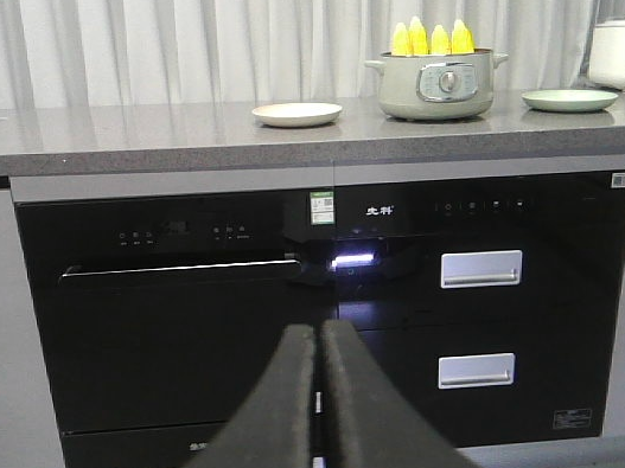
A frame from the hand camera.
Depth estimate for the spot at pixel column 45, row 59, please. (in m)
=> Around 1.62 m.
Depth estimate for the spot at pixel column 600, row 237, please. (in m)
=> Around 1.19 m.
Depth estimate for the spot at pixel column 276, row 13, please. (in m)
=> Around 1.59 m.
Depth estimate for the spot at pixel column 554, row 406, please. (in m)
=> Around 1.33 m.
